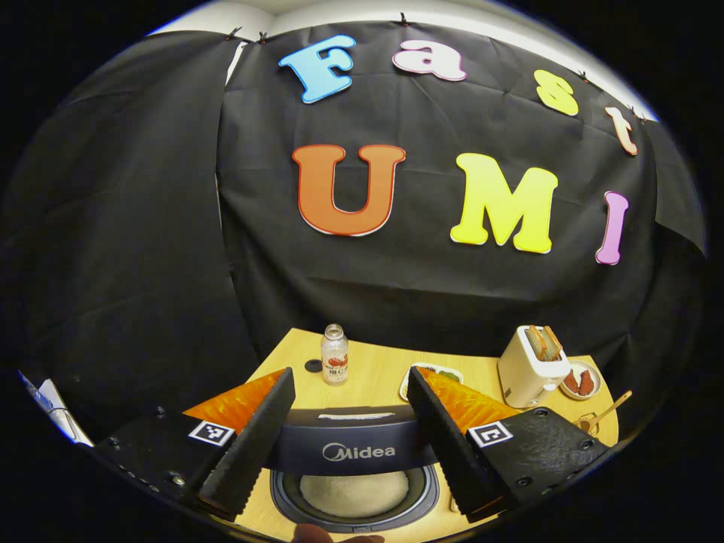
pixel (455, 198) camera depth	0.603 metres
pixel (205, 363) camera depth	0.658 metres
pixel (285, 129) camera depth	0.592 metres
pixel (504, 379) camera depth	0.467 metres
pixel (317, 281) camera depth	0.728 metres
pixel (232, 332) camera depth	0.769 metres
